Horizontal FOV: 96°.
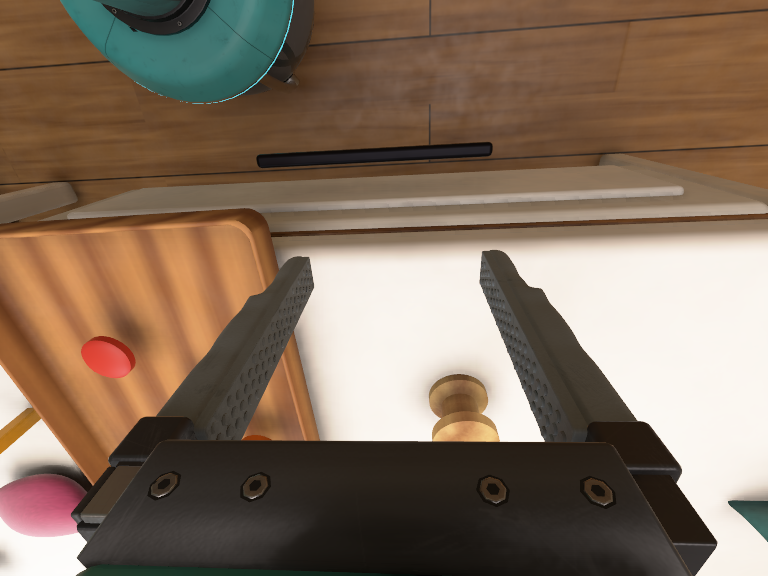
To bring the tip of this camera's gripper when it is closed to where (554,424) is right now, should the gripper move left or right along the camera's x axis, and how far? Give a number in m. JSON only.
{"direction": "right", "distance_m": 0.035}

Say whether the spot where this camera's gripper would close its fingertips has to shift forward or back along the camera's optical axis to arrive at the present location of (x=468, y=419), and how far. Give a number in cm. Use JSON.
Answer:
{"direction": "forward", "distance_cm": 11.5}

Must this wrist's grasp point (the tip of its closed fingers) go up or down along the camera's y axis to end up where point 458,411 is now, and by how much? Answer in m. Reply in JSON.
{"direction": "down", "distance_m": 0.117}

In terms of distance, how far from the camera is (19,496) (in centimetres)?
40.8

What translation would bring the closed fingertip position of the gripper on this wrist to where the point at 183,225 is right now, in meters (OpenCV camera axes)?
(-0.141, -0.033, 0.068)

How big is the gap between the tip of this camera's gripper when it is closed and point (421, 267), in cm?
11.4

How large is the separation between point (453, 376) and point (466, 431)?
55 millimetres

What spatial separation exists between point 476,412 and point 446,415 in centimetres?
2.5

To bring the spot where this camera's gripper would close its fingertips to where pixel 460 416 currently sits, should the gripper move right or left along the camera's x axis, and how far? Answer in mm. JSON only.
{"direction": "right", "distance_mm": 58}

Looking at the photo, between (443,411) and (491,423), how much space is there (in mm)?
46

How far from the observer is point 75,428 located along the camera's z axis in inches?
14.54

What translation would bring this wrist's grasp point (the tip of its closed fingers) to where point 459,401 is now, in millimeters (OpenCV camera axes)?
(63, 111, 146)

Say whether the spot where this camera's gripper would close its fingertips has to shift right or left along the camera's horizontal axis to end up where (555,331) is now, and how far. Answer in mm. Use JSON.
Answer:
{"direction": "right", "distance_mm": 45}

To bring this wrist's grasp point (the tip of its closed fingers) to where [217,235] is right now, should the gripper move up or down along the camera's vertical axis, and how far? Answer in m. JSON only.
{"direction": "up", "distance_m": 0.032}

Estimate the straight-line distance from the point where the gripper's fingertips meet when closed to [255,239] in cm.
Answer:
12.1

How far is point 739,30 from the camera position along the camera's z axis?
0.775 metres

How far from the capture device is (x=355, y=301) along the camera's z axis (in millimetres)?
298

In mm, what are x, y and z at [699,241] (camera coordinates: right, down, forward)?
(238, -35, 262)

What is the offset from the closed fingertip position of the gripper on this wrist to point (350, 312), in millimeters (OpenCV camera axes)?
(-34, 30, 135)

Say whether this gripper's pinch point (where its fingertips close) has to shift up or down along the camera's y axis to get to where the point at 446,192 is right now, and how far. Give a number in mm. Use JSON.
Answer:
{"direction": "up", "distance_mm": 89}
